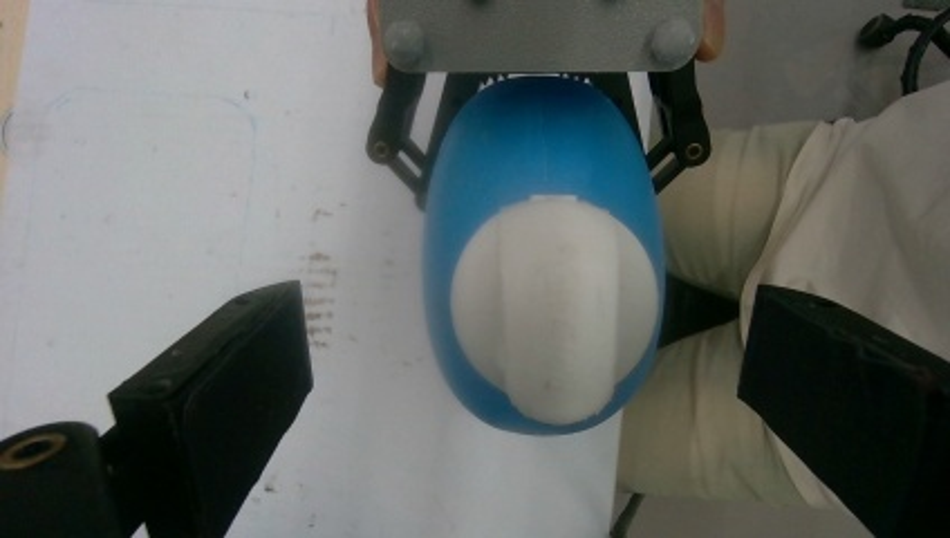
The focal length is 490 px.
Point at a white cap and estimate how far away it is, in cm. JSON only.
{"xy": [556, 290], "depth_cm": 7.7}
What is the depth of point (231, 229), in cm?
37.7
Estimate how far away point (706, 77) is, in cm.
104.2
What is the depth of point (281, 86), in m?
0.379
